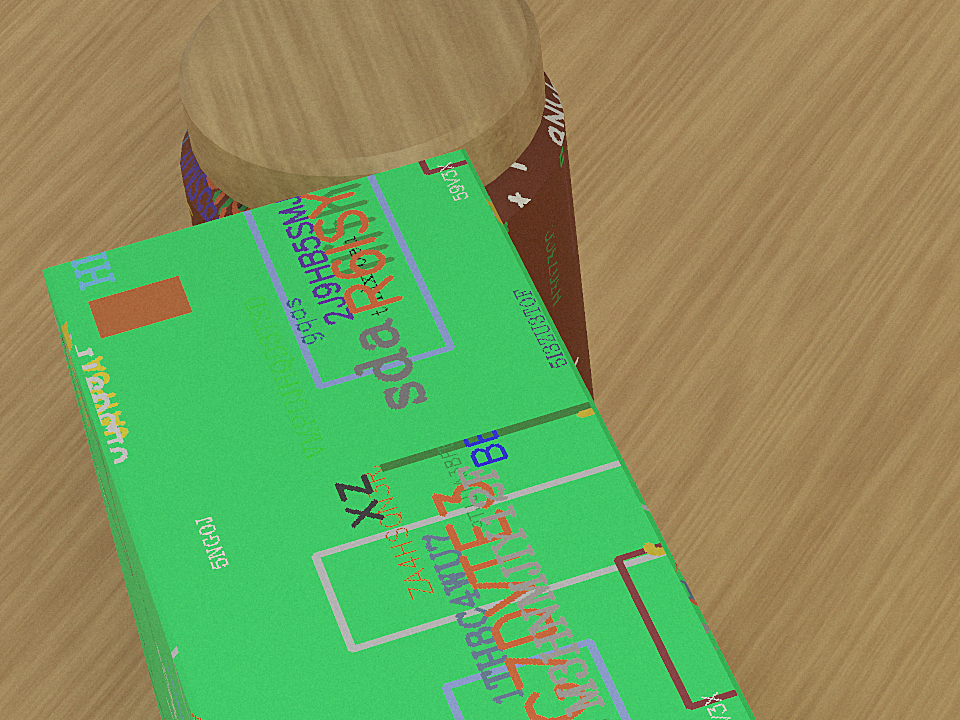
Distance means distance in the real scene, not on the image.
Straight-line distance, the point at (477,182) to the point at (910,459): twenty-six centimetres.
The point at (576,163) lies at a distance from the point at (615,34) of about five centimetres.
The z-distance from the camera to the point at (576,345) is fifty-seven centimetres.
